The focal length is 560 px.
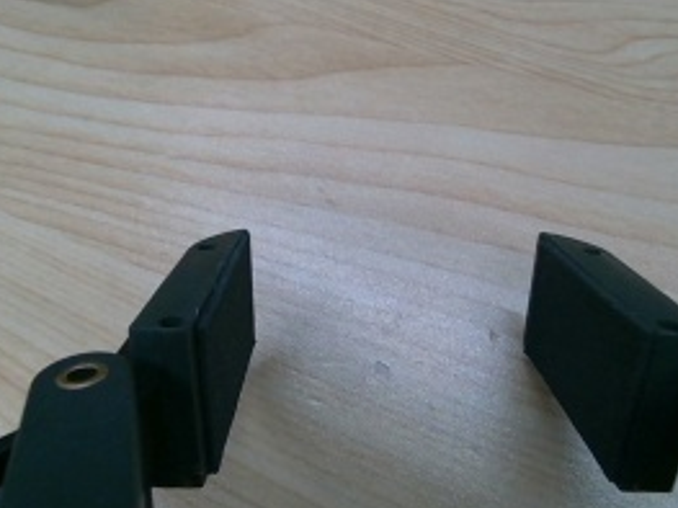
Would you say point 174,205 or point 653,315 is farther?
point 174,205

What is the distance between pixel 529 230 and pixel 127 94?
113 mm

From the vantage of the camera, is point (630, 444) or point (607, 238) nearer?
point (630, 444)

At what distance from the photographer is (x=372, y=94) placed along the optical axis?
0.482ft

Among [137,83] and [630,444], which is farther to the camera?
[137,83]

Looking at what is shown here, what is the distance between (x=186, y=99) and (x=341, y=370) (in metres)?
0.088

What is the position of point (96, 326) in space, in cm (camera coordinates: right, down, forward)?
(-5.2, 1.5, 12.0)

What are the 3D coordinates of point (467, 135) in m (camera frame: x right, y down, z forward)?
(0.032, -0.029, 0.137)

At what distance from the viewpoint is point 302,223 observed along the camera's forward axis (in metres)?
0.129

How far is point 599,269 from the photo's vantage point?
0.266 ft

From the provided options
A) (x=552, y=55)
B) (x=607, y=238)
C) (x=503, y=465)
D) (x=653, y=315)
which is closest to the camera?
(x=653, y=315)

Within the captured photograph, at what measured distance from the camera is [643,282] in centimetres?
7.5

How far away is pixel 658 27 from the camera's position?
0.496 ft

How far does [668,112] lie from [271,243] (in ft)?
0.334

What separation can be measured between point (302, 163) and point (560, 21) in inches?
3.34

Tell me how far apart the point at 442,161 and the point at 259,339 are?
6.0cm

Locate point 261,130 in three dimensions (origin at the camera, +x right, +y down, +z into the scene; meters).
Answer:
(-0.020, -0.032, 0.144)

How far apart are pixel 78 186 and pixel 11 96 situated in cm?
4.4

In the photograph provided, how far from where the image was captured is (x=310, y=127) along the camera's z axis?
143 mm

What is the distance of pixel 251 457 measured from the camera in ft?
0.339

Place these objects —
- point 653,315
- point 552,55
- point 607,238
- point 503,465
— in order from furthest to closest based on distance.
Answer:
1. point 552,55
2. point 607,238
3. point 503,465
4. point 653,315

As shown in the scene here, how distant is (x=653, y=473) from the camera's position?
73mm

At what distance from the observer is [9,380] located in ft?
0.378
